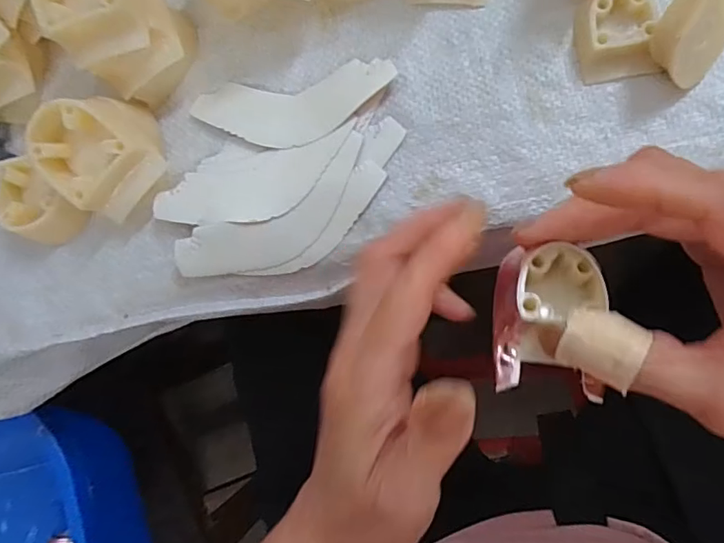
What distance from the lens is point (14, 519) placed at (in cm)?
61.5

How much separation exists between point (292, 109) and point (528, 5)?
13.7cm

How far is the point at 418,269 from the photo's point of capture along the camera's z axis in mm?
175

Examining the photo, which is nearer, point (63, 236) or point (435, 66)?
point (435, 66)

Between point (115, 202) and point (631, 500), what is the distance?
39.8 centimetres

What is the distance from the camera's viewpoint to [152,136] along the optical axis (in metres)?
0.286

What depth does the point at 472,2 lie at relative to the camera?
253 millimetres

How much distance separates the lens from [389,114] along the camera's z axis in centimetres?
26.3

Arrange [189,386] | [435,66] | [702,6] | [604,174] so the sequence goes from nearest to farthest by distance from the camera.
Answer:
[604,174] < [702,6] < [435,66] < [189,386]

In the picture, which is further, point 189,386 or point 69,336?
point 189,386

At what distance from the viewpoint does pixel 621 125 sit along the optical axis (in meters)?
0.235

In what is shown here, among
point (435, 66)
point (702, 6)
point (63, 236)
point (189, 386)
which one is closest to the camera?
point (702, 6)

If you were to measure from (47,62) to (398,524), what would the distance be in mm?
324

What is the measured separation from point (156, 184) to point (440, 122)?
0.158 metres

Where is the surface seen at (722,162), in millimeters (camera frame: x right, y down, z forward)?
(172, -52, 225)

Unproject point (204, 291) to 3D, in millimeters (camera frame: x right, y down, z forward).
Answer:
(-86, 10, 293)

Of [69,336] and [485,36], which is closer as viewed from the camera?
[485,36]

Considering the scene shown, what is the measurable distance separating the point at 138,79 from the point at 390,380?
218mm

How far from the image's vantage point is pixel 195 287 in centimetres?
29.2

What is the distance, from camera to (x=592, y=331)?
156 millimetres

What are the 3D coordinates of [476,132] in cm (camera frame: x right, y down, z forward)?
(6.0, -7.2, 25.4)

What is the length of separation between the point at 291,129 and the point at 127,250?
0.116 meters

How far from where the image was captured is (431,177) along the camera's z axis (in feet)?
0.850
